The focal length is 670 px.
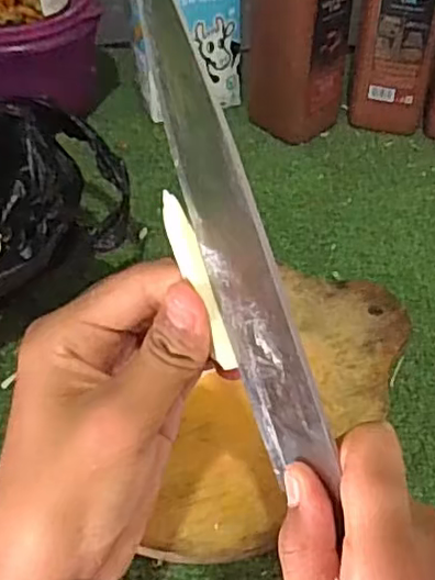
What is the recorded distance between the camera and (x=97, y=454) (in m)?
0.22

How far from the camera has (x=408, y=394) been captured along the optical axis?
1.526ft

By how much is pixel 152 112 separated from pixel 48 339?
0.49m

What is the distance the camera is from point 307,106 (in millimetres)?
631

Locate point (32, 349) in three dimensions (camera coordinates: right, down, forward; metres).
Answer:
(-0.062, 0.021, 0.236)

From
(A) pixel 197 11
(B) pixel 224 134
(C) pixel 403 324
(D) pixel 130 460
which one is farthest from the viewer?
(A) pixel 197 11

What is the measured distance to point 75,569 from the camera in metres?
0.23

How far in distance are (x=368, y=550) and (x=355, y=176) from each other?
48.4 centimetres

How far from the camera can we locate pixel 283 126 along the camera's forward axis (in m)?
0.66

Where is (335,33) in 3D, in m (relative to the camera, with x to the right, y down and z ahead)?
(0.106, -0.226, 0.601)

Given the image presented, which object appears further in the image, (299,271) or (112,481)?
(299,271)

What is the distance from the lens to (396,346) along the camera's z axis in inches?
18.52

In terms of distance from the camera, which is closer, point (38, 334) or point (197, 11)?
point (38, 334)

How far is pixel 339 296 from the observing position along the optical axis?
506 mm

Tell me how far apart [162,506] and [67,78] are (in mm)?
423

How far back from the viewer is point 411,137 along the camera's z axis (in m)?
0.67

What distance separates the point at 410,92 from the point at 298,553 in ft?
1.75

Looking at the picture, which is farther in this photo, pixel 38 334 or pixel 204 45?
pixel 204 45

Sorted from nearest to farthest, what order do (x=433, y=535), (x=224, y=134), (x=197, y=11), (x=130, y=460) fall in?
(x=224, y=134) < (x=433, y=535) < (x=130, y=460) < (x=197, y=11)

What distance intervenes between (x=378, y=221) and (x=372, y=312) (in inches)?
5.01

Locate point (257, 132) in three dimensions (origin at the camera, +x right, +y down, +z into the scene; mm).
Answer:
(42, -155, 678)

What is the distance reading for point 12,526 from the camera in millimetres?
225

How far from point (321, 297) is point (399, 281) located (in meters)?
0.08
